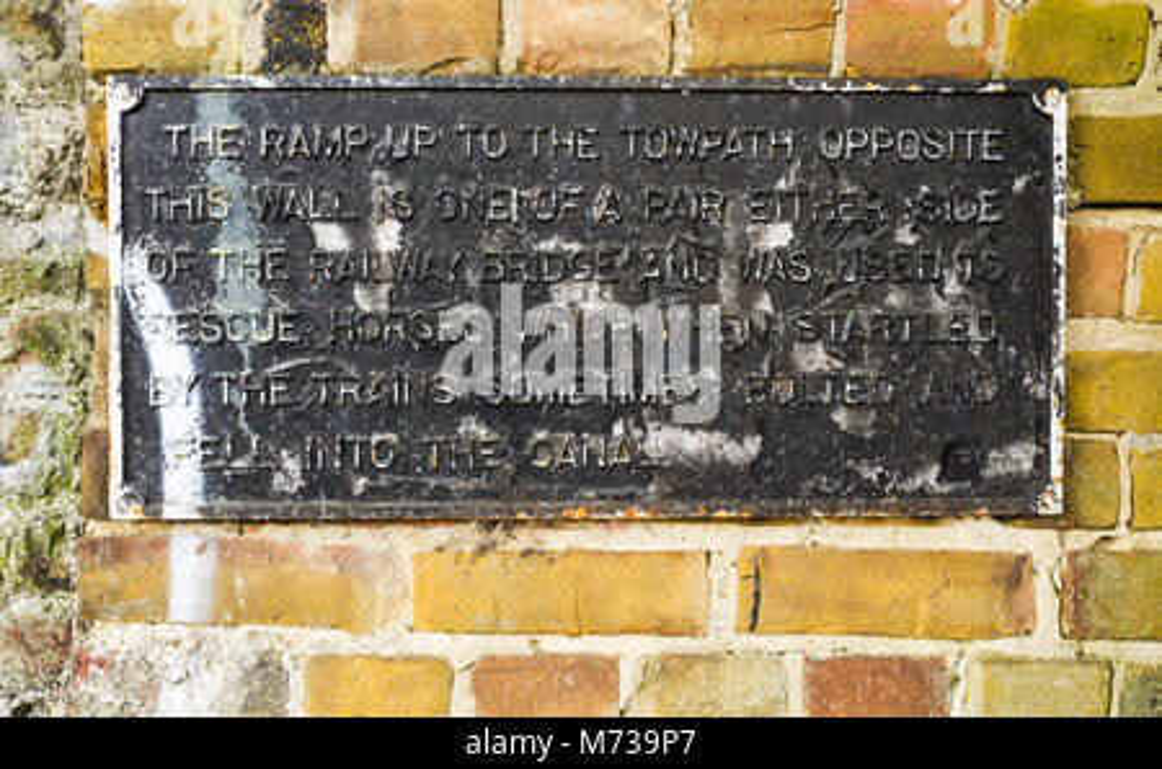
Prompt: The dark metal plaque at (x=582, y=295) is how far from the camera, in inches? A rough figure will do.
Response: 34 inches

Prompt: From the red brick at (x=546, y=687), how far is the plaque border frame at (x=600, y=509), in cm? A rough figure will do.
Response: 13 centimeters

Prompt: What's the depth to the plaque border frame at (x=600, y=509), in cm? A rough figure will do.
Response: 88 centimeters

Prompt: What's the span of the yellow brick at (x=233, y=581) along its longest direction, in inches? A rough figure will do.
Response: 9 inches

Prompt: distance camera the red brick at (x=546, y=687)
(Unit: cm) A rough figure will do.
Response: 89 centimeters

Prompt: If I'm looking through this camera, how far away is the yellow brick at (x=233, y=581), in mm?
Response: 889 millimeters

